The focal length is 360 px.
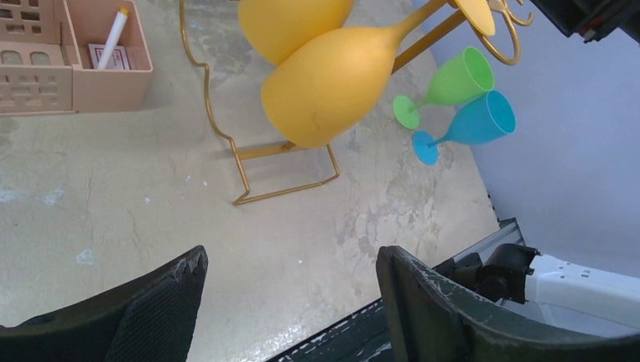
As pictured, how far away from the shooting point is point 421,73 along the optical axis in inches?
31.94

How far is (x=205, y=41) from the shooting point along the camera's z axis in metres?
0.516

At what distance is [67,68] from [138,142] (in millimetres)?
116

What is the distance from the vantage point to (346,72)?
10.37 inches

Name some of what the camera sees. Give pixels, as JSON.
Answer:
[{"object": "blue glass", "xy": [482, 120]}, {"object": "green glass", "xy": [453, 80]}]

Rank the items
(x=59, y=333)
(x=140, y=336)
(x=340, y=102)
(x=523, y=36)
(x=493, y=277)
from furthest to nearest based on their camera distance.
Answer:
(x=523, y=36), (x=493, y=277), (x=340, y=102), (x=140, y=336), (x=59, y=333)

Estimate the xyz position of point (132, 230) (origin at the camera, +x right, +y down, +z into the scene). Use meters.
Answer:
(-0.206, 0.054, 0.390)

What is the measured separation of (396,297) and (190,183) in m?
0.368

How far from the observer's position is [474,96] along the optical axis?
61.0 centimetres

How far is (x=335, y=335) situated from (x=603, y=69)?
0.673 m

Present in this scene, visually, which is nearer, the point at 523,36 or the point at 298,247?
the point at 298,247

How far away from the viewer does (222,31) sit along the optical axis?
0.538m

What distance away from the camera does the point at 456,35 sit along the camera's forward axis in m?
0.858

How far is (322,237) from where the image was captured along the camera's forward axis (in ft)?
1.735

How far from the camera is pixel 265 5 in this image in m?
0.298

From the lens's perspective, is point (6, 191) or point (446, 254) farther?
point (446, 254)

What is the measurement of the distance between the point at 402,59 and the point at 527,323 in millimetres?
281

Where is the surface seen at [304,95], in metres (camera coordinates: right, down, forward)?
(-0.012, -0.066, 0.279)
